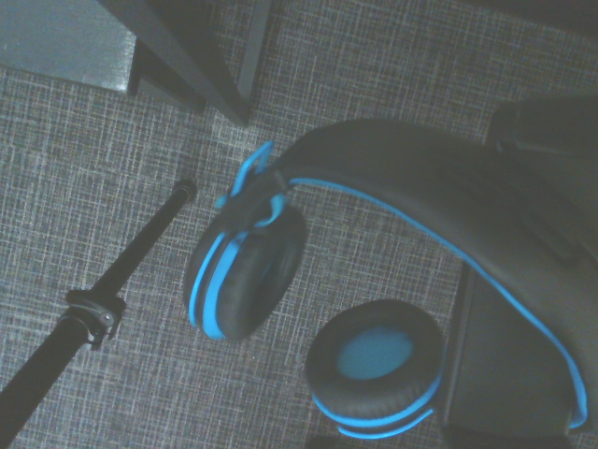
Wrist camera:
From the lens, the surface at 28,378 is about 0.350 metres away.
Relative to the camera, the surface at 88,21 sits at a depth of 0.332 metres.
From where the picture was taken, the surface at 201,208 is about 0.800 metres away.
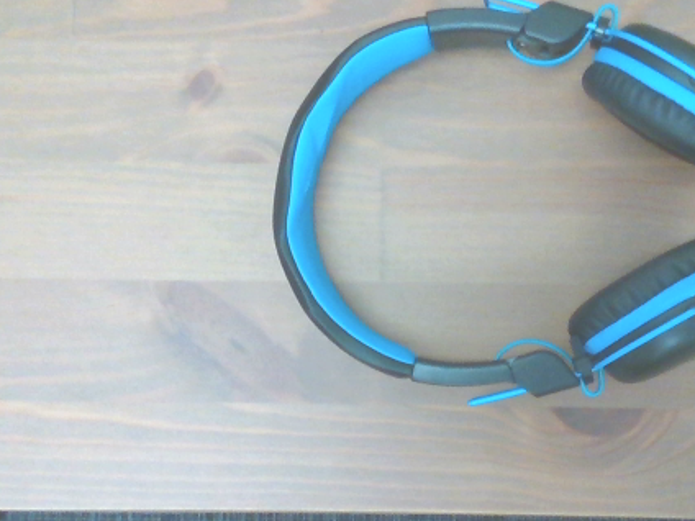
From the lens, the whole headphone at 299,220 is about 0.352 metres away.
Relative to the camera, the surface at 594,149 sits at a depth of 0.378 metres.
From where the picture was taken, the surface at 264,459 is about 0.371 metres away.
